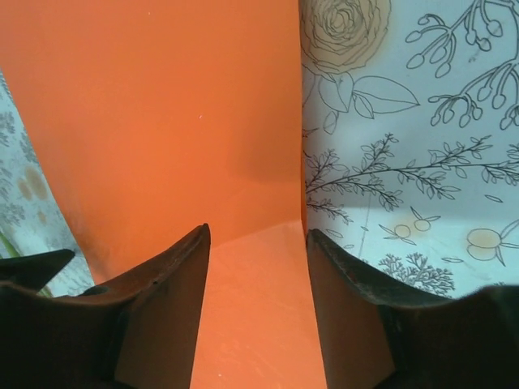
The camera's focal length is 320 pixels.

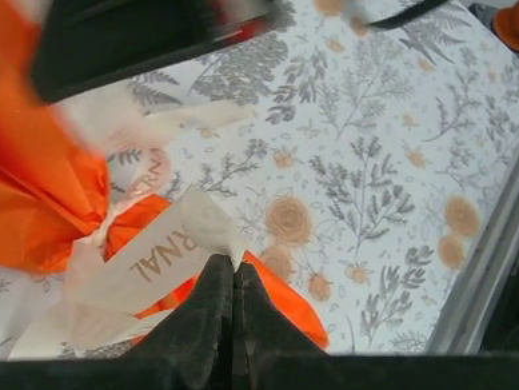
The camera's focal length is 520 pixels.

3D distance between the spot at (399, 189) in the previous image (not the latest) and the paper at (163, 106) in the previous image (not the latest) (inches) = 5.4
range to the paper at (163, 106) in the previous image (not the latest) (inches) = 7.4
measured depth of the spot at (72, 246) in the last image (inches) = 11.4
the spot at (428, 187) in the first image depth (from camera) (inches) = 5.1
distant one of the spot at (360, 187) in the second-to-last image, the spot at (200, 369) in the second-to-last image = spot at (200, 369) in the second-to-last image
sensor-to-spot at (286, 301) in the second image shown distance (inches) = 12.7
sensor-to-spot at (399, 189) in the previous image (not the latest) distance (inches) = 5.4
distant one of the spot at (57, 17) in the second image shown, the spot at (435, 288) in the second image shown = spot at (435, 288) in the second image shown
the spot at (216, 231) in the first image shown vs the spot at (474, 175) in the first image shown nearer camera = spot at (474, 175) in the first image shown
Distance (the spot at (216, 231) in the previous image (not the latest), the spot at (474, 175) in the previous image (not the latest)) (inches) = 5.6
